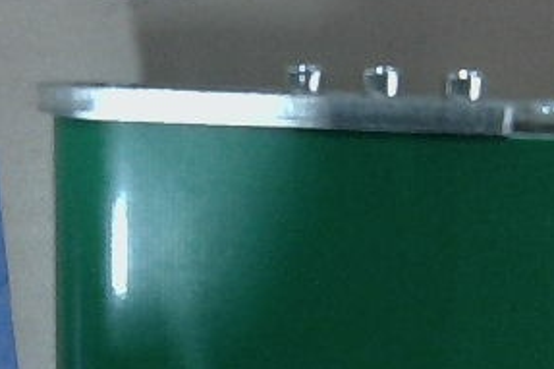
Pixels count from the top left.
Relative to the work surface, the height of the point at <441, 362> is 3 inches.
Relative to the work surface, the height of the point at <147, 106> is 3 inches.
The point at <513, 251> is 3 inches above the work surface.
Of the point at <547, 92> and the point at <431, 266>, the point at <547, 92> is lower.
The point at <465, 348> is 3 inches above the work surface.
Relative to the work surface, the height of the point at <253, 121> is 3 inches.
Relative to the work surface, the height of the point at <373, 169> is 3 inches.
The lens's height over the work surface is 9 inches.
